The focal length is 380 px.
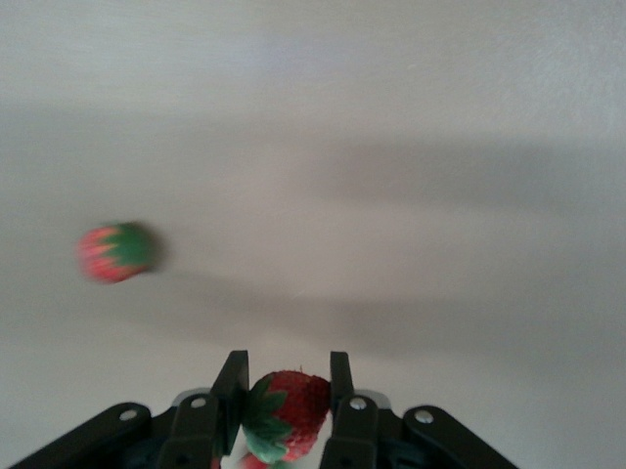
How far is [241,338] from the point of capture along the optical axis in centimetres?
23.1

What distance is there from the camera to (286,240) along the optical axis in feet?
0.679

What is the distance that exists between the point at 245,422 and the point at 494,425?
0.188 meters

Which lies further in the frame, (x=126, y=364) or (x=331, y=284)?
(x=126, y=364)

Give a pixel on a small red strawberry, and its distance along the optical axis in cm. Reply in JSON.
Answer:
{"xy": [293, 410], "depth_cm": 12.7}

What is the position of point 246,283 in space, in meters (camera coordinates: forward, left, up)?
(0.218, 0.039, -0.028)

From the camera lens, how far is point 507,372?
8.98 inches

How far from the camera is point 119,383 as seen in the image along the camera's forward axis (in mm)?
249

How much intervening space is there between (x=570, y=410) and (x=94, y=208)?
1.017 ft

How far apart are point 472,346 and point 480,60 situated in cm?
15.6

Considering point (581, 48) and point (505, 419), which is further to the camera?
point (505, 419)

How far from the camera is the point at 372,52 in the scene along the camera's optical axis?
172 mm

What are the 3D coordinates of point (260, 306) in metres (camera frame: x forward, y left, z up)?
(0.222, 0.032, -0.041)

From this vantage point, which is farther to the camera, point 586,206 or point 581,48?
point 586,206

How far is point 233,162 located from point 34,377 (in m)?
0.206

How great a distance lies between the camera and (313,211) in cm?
20.0

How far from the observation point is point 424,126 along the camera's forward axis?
18.2 centimetres

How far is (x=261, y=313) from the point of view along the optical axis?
22.4 centimetres
